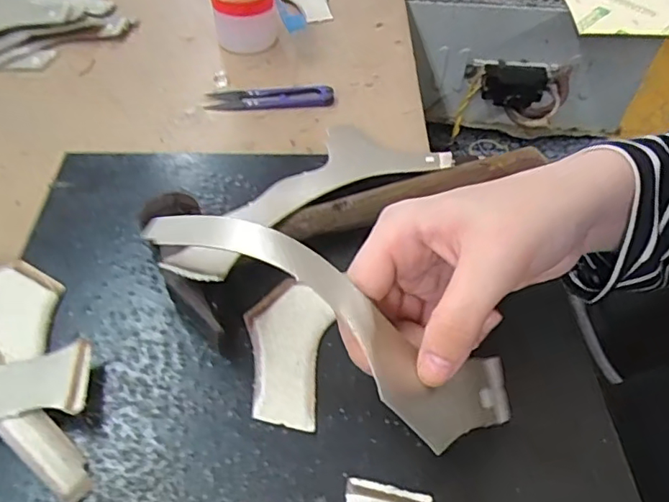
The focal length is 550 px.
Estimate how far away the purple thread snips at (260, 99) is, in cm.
45.0
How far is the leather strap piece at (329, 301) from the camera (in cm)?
23.6
